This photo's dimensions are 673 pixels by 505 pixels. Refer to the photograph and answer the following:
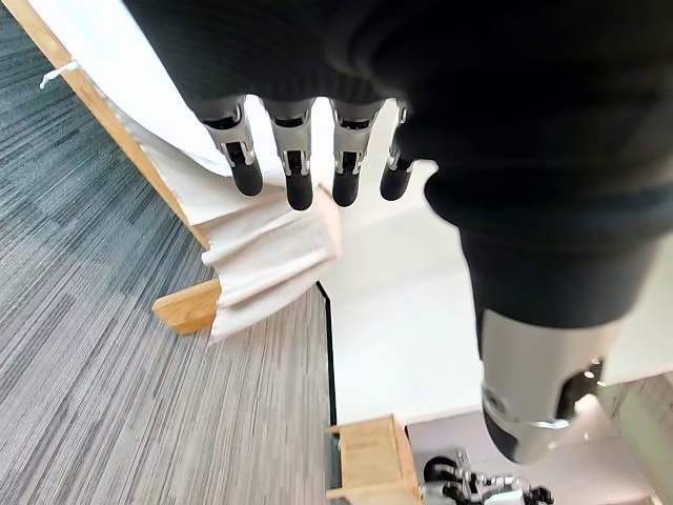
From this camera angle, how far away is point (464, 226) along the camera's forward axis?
7.2cm

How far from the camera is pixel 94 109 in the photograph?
0.60 meters

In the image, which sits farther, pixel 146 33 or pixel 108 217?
pixel 108 217

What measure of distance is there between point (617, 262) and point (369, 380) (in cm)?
228.0

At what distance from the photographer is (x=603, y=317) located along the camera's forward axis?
70 mm

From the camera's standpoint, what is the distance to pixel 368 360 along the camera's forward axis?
2315mm

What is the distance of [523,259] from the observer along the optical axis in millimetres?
68

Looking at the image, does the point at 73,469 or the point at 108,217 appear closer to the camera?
the point at 73,469

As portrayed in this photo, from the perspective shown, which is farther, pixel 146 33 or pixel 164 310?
pixel 164 310

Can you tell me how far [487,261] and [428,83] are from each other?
39 mm

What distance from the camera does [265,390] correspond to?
135.7cm

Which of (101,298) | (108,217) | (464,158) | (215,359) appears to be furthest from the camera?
(215,359)

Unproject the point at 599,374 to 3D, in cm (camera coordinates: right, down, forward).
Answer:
(6.5, 2.6, 8.4)

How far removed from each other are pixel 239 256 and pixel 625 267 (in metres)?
0.79

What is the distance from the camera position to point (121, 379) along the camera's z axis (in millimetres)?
765

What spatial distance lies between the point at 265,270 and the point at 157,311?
34.8 cm

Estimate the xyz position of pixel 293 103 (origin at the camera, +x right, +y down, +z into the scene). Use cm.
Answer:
(-1.5, -4.8, 9.5)

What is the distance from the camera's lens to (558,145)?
53 mm

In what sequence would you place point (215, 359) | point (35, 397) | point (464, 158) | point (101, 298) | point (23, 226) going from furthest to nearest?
point (215, 359), point (101, 298), point (23, 226), point (35, 397), point (464, 158)

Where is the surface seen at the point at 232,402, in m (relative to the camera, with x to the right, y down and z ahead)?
(-0.382, 0.448, 1.132)

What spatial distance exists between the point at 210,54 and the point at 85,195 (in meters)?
0.97

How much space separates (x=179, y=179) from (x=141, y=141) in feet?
0.29

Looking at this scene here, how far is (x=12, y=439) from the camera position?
0.54 m
